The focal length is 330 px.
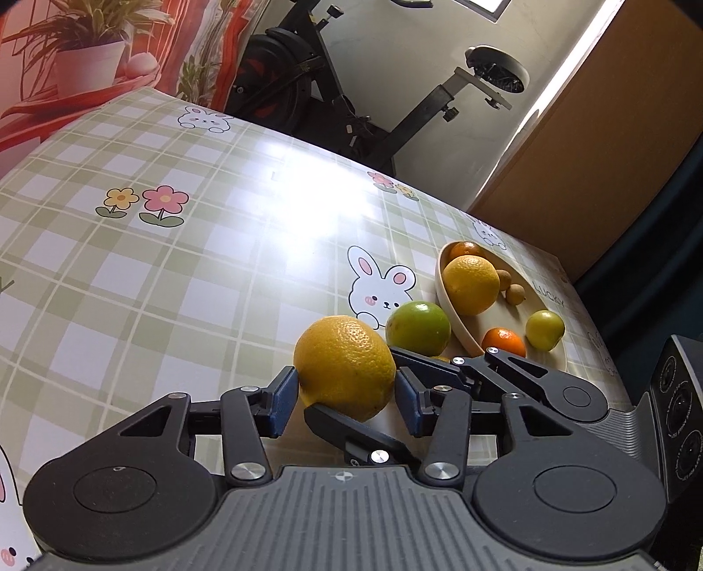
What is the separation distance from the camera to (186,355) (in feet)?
0.557

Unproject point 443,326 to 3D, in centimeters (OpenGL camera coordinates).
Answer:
(6.9, -2.0, -22.2)

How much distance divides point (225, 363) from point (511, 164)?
664 millimetres

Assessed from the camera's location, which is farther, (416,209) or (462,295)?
(416,209)

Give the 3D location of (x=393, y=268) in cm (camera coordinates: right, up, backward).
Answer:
(4.7, 2.7, -31.0)

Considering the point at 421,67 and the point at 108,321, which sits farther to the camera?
the point at 421,67

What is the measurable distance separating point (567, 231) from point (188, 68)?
988 millimetres

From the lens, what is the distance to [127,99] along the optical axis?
0.314 metres

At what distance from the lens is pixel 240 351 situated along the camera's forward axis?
0.188 meters

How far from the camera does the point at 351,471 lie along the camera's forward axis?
6.2 cm

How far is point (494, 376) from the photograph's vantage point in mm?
161

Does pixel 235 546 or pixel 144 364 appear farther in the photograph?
pixel 144 364

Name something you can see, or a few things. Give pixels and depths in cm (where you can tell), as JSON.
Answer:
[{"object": "exercise bike", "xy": [333, 92]}, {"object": "yellow-green fruit", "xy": [545, 330], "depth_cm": 30.7}, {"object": "large yellow orange", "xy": [345, 366], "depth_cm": 14.1}, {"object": "green fruit", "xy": [418, 328], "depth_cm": 21.3}, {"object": "tangerine", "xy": [503, 341]}, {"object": "beige plate", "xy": [457, 325]}]

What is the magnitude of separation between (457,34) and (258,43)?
28.45 inches

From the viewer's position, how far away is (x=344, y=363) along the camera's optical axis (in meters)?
0.141

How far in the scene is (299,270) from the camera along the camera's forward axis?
0.254 m

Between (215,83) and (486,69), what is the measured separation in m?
0.813

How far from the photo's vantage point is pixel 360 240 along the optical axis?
0.316 m
